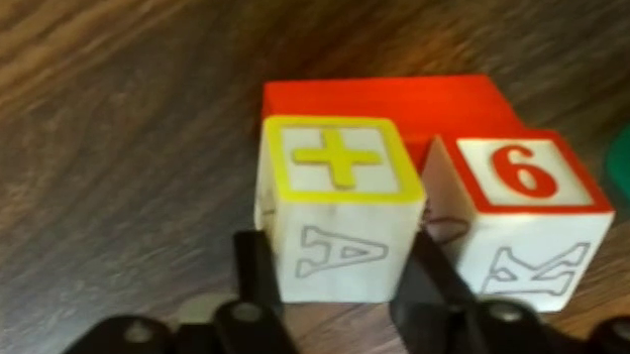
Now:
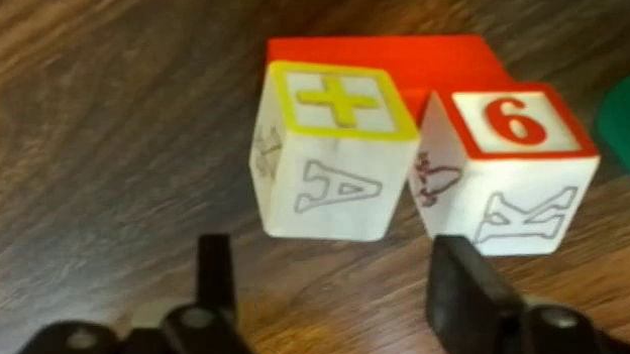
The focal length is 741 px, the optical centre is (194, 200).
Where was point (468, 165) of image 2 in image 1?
[475, 218]
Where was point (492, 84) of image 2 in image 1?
[498, 129]
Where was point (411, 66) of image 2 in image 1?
[414, 109]
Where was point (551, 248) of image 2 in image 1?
[559, 306]
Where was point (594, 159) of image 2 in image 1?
[607, 215]
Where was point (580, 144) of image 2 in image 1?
[592, 198]
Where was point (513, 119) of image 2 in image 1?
[521, 169]
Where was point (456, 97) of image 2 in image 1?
[461, 143]
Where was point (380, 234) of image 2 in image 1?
[385, 291]
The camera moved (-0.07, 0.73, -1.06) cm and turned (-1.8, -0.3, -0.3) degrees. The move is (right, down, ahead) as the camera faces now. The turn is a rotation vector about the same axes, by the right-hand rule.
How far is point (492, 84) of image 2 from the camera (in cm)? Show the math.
Same point in image 1: (498, 129)
Lens distortion: small
Corrected for the turn = (498, 129) rotated by (1.8, 0.3, 0.3) degrees = (504, 107)
Disparity in y = 107 − 84 = 23 px
Pixels from centre = 107 − 200 = -93 px
Depth = (focal length × move down − pixels from centre × move ahead) ÷ disparity = (741 × 0.73 − (-93) × (-1.06)) ÷ 23 = (540.93 − 98.58) ÷ 23 = 442.35 ÷ 23 = 19.2 cm
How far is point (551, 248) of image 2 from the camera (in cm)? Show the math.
Same point in image 1: (559, 306)
Lens distortion: small
Corrected for the turn = (559, 306) rotated by (1.8, 0.3, 0.3) degrees = (562, 284)
Disparity in y = 284 − 248 = 36 px
Pixels from centre = 284 − 200 = 84 px
Depth = (focal length × move down − pixels from centre × move ahead) ÷ disparity = (741 × 0.73 − 84 × (-1.06)) ÷ 36 = (540.93 − (-89.04)) ÷ 36 = 629.97 ÷ 36 = 17.5 cm
